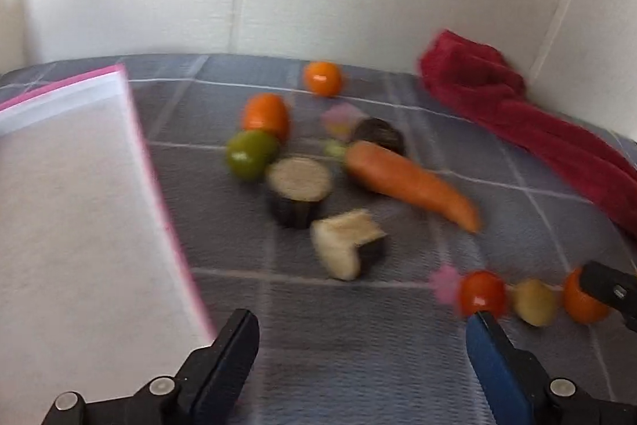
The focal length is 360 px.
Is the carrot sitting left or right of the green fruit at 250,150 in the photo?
Right
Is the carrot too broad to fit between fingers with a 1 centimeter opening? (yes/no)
Yes
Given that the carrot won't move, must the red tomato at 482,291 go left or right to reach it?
Left
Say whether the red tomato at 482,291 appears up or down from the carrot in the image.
Down
